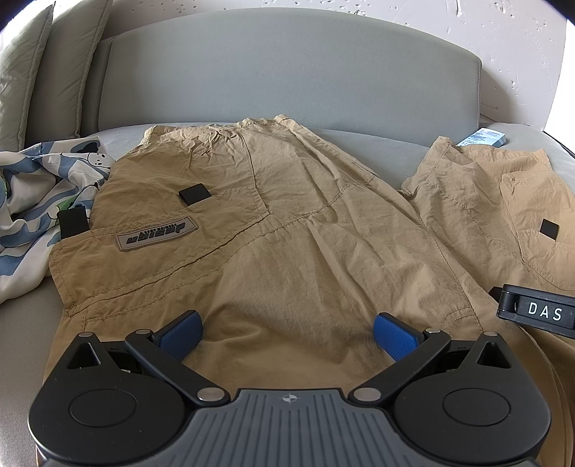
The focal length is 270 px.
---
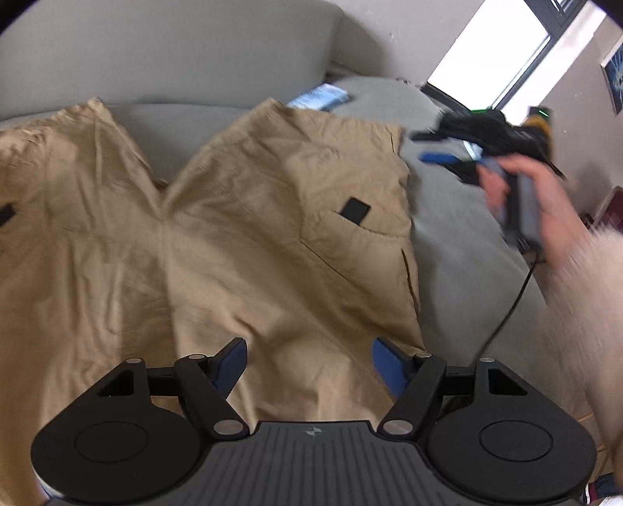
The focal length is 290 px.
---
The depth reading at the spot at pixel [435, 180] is 343mm.
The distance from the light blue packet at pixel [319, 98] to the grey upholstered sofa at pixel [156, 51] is 293mm.
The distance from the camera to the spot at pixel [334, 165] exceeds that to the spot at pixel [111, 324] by 173mm.
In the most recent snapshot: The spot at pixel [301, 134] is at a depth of 368mm.
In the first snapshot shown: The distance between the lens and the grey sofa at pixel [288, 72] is 415mm.
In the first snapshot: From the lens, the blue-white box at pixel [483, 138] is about 374mm away.
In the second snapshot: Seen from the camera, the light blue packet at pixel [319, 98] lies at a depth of 422mm.
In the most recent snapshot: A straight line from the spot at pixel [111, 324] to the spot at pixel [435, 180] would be 383mm long.
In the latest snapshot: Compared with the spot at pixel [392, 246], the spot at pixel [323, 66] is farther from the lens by 151mm.
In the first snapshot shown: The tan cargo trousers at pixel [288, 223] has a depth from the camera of 203mm.
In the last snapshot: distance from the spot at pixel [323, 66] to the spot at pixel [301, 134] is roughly 199mm
